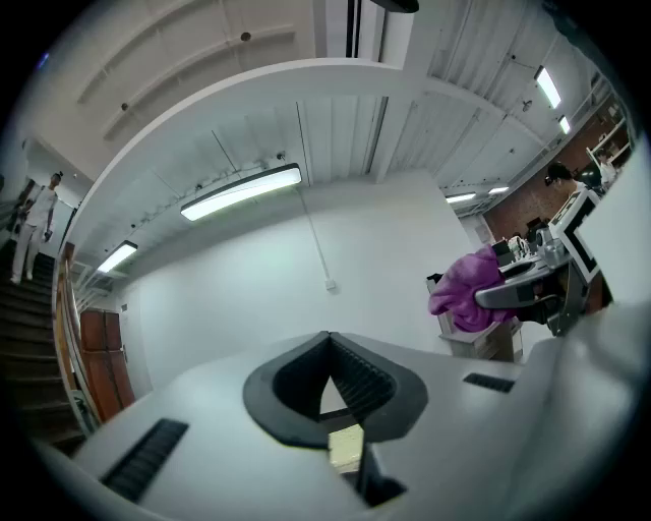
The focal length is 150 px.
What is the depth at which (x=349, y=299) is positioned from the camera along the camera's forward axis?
1.38 m

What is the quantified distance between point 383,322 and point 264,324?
111.6 centimetres

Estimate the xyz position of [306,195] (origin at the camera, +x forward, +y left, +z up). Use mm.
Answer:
(1721, 225, 740)

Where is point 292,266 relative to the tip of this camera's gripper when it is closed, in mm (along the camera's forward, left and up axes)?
(1377, 336, -18)

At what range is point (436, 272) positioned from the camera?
4.668 ft

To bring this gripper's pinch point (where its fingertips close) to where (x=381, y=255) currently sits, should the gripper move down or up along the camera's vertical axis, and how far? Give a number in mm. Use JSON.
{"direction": "up", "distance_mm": 83}

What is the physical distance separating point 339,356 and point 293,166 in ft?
4.26

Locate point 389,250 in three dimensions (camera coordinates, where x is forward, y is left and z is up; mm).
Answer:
(1499, -643, 82)

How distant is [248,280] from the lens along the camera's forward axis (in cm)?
145.8

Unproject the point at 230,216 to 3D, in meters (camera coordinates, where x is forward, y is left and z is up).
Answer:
(1.679, 1.173, 0.524)

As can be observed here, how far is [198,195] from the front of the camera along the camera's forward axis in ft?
4.18

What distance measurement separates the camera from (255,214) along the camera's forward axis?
1.67 m

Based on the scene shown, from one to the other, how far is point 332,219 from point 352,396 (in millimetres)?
1624

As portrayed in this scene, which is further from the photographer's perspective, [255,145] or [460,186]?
[460,186]

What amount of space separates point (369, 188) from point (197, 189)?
1902 mm

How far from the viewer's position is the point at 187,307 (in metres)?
1.38

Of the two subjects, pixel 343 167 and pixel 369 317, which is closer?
pixel 369 317

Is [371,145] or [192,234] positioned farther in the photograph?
[192,234]

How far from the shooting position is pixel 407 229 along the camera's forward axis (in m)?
1.56

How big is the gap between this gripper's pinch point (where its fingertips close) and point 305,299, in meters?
1.34

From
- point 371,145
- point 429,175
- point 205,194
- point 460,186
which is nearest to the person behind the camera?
point 205,194

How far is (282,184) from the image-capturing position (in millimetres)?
1206

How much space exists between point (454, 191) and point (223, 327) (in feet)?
14.47

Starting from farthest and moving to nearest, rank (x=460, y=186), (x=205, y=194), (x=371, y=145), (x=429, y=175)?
(x=460, y=186)
(x=429, y=175)
(x=371, y=145)
(x=205, y=194)

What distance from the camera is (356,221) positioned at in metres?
1.60

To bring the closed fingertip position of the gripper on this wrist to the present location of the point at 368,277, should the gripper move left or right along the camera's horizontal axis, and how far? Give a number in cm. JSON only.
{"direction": "right", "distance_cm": 40.1}

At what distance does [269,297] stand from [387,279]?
1.15 meters
